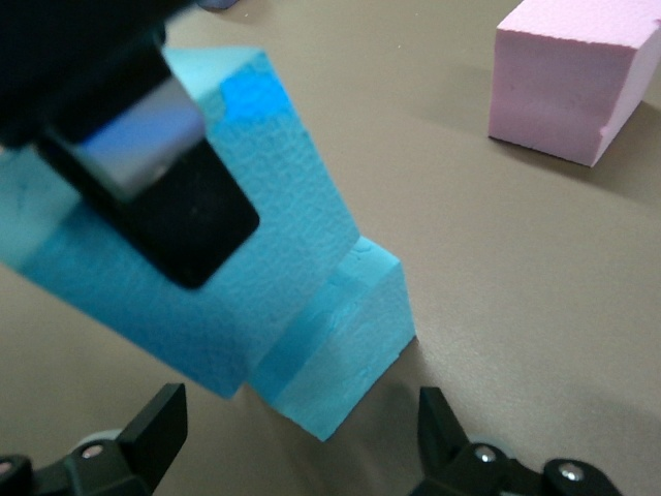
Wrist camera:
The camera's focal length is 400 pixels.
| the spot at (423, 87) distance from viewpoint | 28 cm |
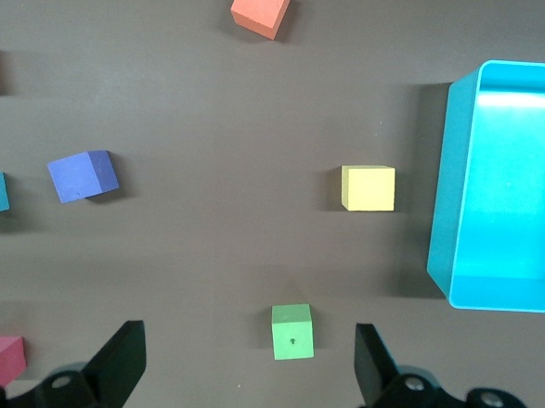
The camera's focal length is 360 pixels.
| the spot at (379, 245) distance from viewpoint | 58 cm |
